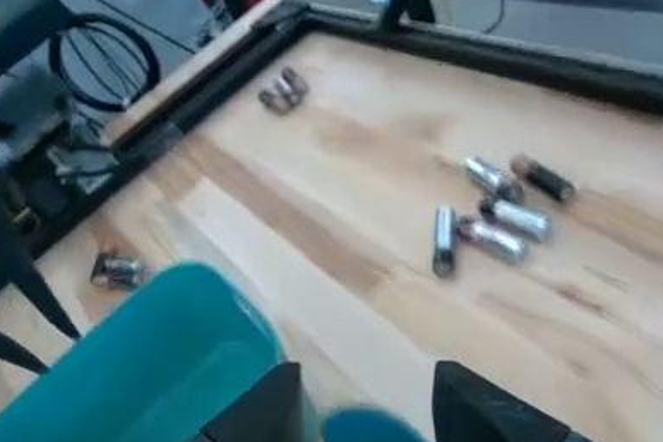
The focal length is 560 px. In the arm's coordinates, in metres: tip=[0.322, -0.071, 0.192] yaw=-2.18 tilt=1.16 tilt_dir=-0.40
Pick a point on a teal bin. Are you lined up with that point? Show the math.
Teal bin: pixel (180, 350)
Spot straight below the gripper: below the image
Error right in the image ≈ -0.187 m
Error up in the image ≈ 0.178 m
Image right, in the arm's axes = (cos(yaw), sin(yaw)) = (cos(-2.18), sin(-2.18)) = (-0.572, -0.820)
Image up, in the arm's axes = (-sin(yaw), cos(yaw)) = (0.820, -0.572)
Move = error right × image right + error up × image up = -0.187 × (-0.572, -0.820) + 0.178 × (0.820, -0.572) = (0.253, 0.052) m
Target = tip + move = (0.322, -0.071) + (0.253, 0.052) = (0.575, -0.019) m
Length of the move = √(0.253² + 0.052²) = 0.258 m
Lined up (within 0.02 m)? 0.258 ≥ 0.02, so no
